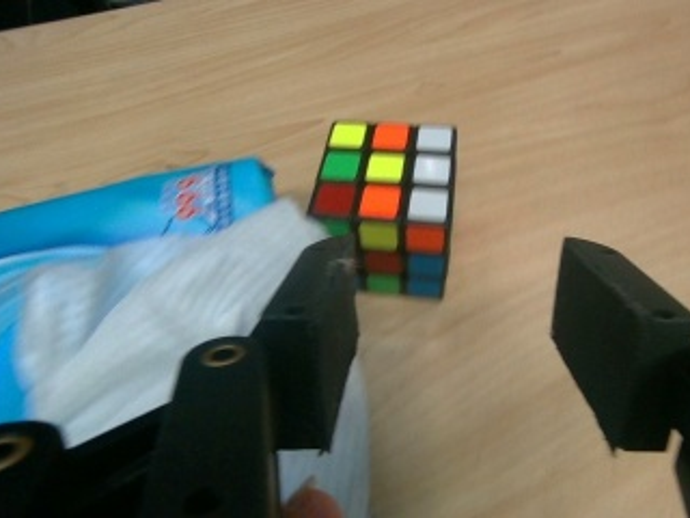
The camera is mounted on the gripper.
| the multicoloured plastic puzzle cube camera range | 183 millimetres. |
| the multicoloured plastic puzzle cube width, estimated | 54 millimetres. |
